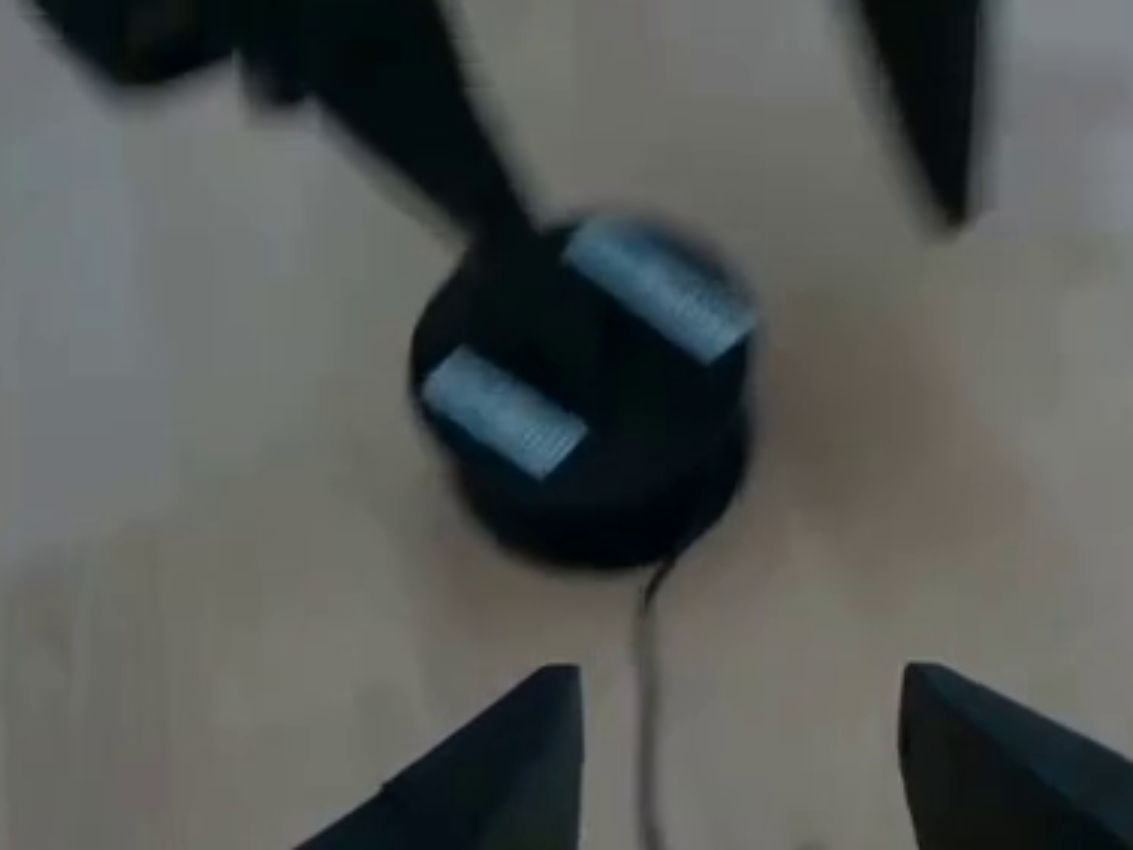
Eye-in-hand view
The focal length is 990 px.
Q1. Is the breadth of the small round black disc-shaped puck smaller than 4 cm?
A1. No

Q2. How far back from the lens is the small round black disc-shaped puck, in centimeters? Leave out the unit.
A2. 17.6

